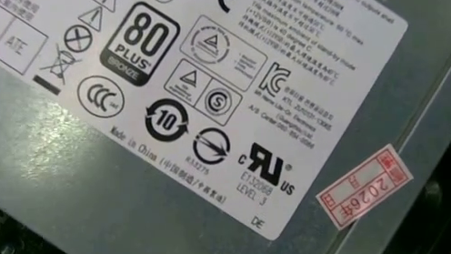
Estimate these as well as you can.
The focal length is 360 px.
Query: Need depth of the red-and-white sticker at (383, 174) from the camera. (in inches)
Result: 2.3 inches
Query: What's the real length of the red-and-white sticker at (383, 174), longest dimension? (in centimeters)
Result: 1.5 centimeters
